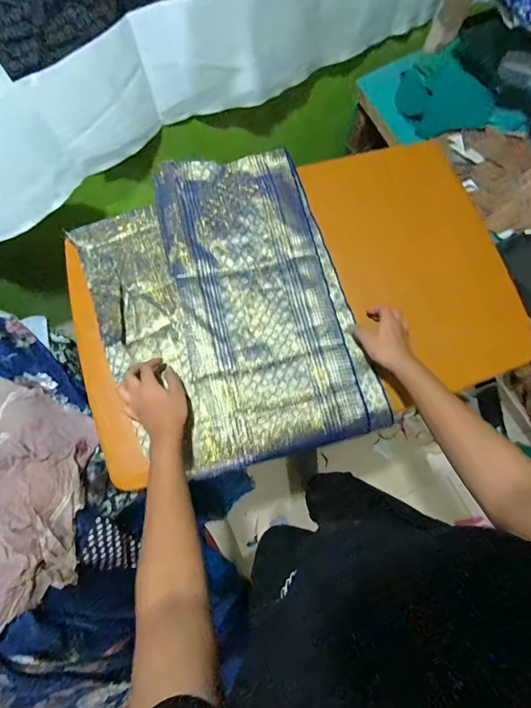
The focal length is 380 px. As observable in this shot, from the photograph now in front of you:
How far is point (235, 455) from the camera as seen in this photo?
588 millimetres

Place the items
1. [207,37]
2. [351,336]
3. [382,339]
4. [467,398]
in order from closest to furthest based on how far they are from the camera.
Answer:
[382,339], [351,336], [207,37], [467,398]

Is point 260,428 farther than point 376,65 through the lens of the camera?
No

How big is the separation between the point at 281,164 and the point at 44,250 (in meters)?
0.757

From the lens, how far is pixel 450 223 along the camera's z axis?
0.655 metres

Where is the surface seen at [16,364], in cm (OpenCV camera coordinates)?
(-47.5, 2.1, 73.4)

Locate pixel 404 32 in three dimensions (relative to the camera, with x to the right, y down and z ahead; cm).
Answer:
(33.5, -77.5, 92.5)

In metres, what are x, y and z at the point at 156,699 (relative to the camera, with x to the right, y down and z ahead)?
(-0.075, 0.237, 0.263)

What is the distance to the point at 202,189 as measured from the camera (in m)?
0.708

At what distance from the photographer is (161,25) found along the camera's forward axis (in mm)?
684

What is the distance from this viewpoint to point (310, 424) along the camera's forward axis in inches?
23.71

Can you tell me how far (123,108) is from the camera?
78.6cm

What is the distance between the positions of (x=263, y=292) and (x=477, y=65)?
2.922 ft

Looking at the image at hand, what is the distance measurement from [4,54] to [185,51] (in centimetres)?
32.3

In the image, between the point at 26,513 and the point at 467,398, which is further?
the point at 467,398

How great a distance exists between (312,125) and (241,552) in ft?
4.310

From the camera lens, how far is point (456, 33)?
3.048ft

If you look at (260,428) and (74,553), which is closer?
(260,428)

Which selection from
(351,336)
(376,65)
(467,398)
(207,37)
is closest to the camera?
(351,336)

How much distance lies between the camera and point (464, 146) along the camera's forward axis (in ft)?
2.770

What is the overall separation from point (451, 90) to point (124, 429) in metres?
1.011

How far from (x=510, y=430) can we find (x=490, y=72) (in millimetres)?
1061

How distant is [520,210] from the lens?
2.719 feet
